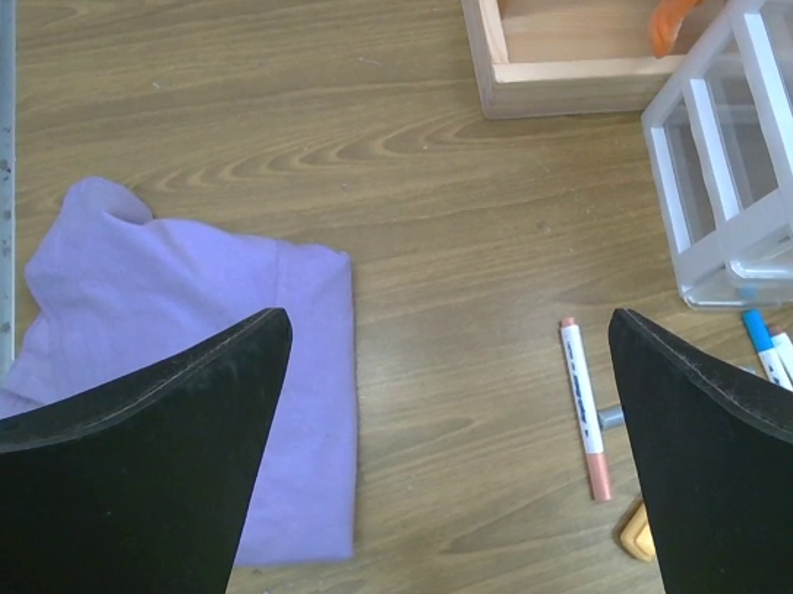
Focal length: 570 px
Should someone behind the camera, looking the same way, grab the pink-ended white pen at x=585, y=407 with their right or left hand if they want to reach across their body?
A: left
B: right
A

If you read the photo like a line of Hebrew text, does the purple cloth at x=176, y=331 come after or before the middle?
A: before
B: after
B

Suppose someone pokes the purple cloth at x=176, y=331 so it slides right in the picture; does it go away from the centre or toward the centre of the frame?
A: away from the centre
B: toward the centre
B

Suppose two copies of the pink-ended white pen at x=585, y=407 slid sideways at the same speed in opposite directions. Which way, right or left, is the one that exits the photo first going?
A: right
B: left
A

